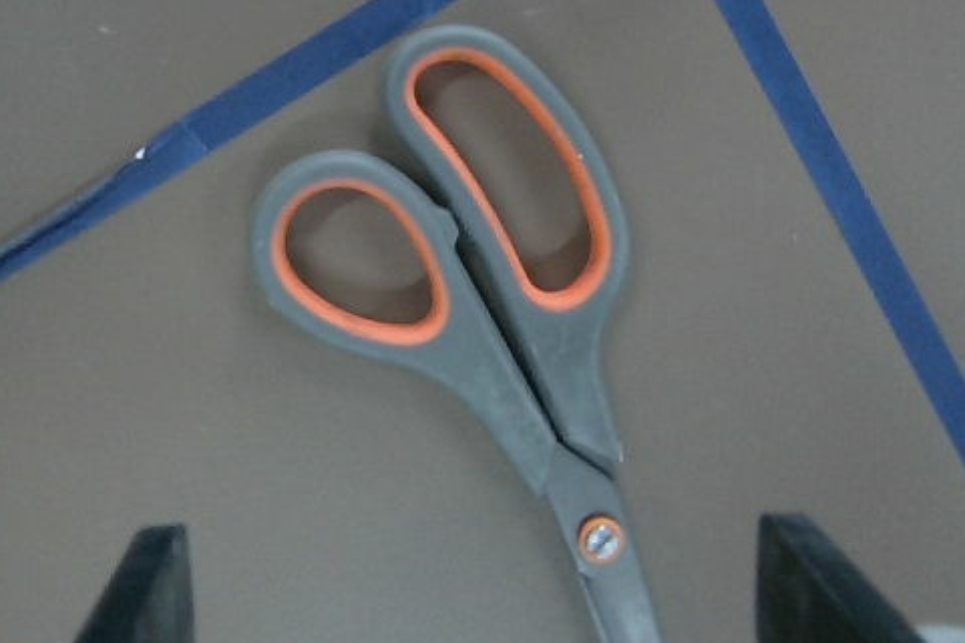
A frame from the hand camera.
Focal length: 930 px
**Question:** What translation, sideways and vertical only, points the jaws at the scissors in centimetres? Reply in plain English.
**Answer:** Jog 1.5 centimetres to the right and 2.0 centimetres up.

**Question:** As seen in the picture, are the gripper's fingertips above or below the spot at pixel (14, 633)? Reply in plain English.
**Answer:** The gripper's fingertips appear above the spot at pixel (14, 633) in the picture.

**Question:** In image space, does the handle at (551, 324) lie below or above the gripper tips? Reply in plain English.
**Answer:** In the picture, the handle at (551, 324) is above the gripper tips.

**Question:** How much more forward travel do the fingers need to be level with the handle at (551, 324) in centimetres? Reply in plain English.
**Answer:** Roughly 4.9 centimetres.

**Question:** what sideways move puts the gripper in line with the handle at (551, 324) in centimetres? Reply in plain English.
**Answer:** Around 2.2 centimetres to the right.

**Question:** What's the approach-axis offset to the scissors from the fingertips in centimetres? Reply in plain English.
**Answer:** Something like 5.3 centimetres.

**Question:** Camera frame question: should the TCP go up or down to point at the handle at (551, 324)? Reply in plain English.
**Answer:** Camera frame says up.

